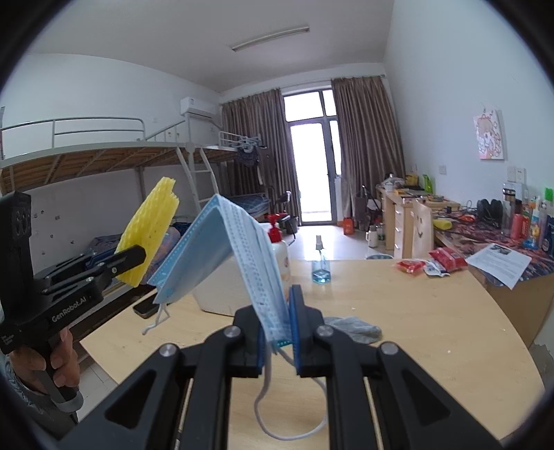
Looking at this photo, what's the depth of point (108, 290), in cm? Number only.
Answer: 114.0
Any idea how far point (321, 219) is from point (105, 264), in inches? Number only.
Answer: 157.7
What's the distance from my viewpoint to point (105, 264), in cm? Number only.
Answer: 13.8
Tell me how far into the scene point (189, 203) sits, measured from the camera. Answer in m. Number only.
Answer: 3.280
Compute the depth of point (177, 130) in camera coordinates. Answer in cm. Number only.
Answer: 282.7
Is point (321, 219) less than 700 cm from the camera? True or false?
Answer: True.
